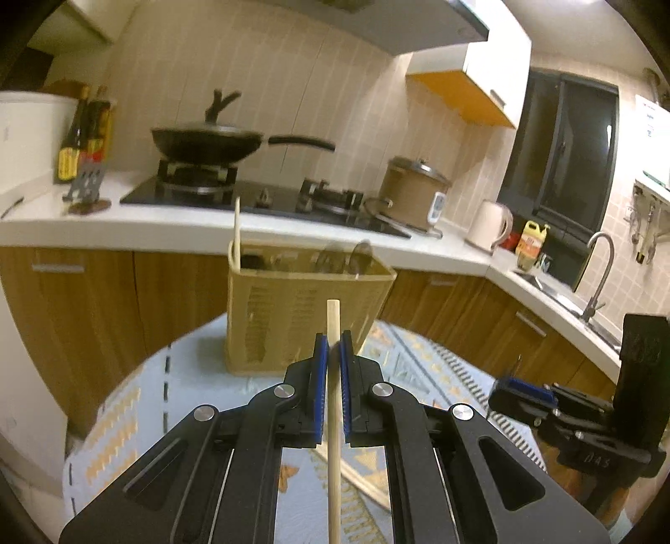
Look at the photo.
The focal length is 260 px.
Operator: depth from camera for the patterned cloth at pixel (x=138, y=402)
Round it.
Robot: 8 in
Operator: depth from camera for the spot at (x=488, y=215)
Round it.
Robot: 39 in
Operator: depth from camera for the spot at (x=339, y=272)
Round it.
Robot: 13 in
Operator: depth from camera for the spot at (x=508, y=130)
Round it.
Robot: 42 in
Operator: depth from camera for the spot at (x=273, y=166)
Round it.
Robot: 36 in
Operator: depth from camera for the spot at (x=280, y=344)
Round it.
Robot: 11 in
